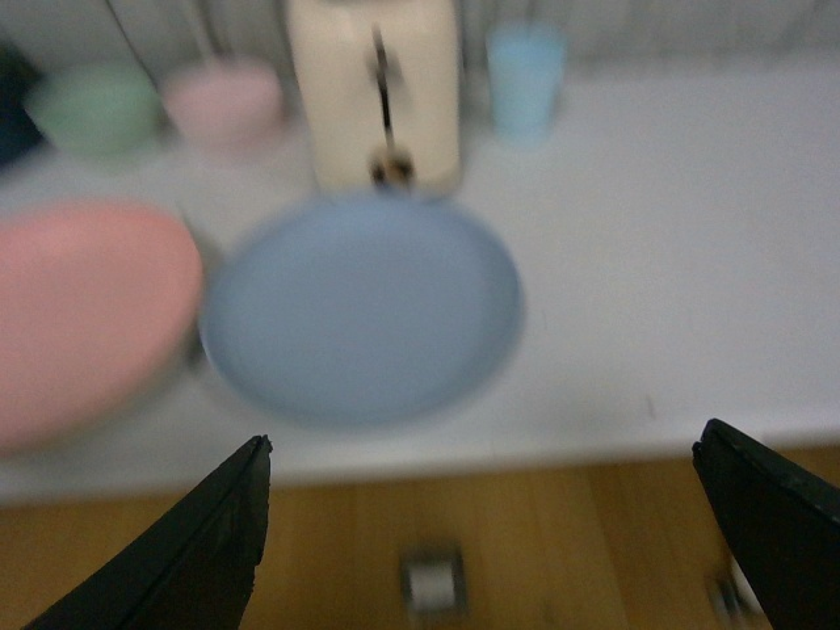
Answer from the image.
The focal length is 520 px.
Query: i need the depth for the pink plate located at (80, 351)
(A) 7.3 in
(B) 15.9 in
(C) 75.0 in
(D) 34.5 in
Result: (B) 15.9 in
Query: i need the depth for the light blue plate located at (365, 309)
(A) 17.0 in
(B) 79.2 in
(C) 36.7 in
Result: (A) 17.0 in
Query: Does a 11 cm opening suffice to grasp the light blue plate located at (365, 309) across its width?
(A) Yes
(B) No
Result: (B) No
